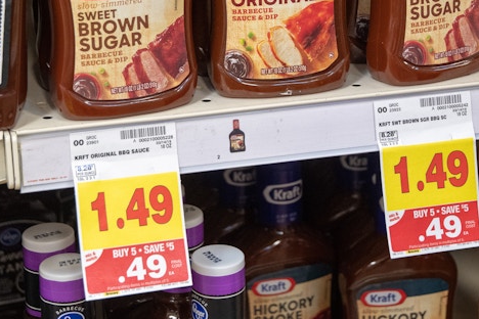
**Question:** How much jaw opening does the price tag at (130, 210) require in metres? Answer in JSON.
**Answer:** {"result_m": 0.07}

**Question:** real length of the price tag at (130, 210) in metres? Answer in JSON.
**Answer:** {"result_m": 0.10}

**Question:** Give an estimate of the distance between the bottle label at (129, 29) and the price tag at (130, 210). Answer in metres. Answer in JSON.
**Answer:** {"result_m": 0.12}

